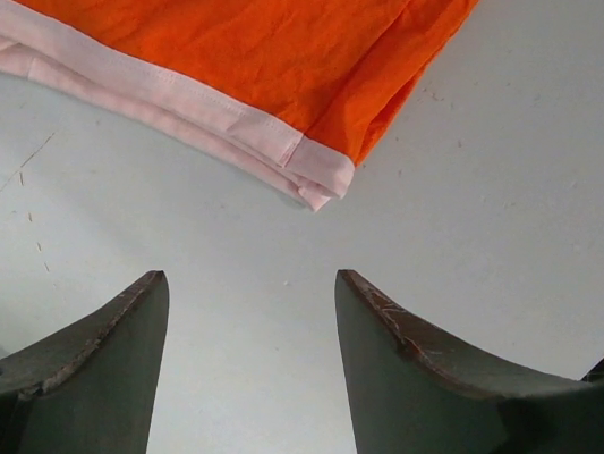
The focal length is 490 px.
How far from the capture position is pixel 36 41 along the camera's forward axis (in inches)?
8.09

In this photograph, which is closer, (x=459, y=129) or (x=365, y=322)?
(x=365, y=322)

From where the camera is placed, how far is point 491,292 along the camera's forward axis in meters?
0.285

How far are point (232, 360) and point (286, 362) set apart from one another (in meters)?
0.029

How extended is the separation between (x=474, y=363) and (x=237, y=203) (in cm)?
18.2

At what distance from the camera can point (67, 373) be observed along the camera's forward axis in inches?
2.79

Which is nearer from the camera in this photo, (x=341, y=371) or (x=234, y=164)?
(x=234, y=164)

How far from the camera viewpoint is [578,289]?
295mm

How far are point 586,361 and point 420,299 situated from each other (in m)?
0.113

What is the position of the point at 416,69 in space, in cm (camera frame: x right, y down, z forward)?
(5.4, -7.5, 23.7)

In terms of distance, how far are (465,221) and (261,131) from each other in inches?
4.89

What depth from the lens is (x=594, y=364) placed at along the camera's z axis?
0.306 m

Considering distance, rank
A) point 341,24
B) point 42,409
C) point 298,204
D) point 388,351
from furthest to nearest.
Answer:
1. point 298,204
2. point 341,24
3. point 388,351
4. point 42,409

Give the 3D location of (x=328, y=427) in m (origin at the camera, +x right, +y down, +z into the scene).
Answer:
(0.014, 0.113, 0.280)

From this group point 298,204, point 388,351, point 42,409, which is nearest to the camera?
point 42,409

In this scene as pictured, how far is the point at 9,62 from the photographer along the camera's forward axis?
0.714 ft

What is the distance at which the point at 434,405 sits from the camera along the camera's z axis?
2.77 inches

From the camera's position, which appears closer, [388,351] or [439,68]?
[388,351]

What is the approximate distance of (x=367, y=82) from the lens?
0.232m

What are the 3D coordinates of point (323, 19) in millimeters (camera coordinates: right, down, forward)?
(10, -97, 229)

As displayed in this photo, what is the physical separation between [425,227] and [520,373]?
0.650 feet

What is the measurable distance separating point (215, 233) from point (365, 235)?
0.080m

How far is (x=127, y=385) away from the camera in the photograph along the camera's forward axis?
0.100m
